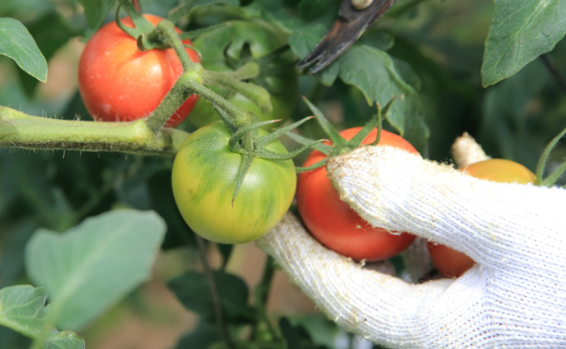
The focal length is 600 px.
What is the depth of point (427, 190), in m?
0.269
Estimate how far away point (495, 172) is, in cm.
28.7
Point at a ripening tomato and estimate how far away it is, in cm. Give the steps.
Position in the image: (341, 215)
Endpoints: (320, 152), (368, 260)
Apparent size = √((368 - 320)² + (260 - 152)²) = 118 px
True size ≈ 5.8 cm
Distance = focal length · true size / apparent size = 600 · 5.8 / 118 = 29.5 cm
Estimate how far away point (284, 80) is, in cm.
31.4
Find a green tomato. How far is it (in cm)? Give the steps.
Position in the image: (219, 186)
Endpoints: (175, 160), (284, 214)
Apparent size = √((284 - 175)² + (214 - 160)²) = 122 px
True size ≈ 5.1 cm
Distance = focal length · true size / apparent size = 600 · 5.1 / 122 = 25.1 cm
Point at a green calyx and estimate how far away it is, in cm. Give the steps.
Position in the image: (258, 144)
Endpoints: (229, 146), (325, 140)
Apparent size = √((325 - 229)² + (146 - 140)²) = 96 px
True size ≈ 4.0 cm
Distance = focal length · true size / apparent size = 600 · 4.0 / 96 = 25.0 cm
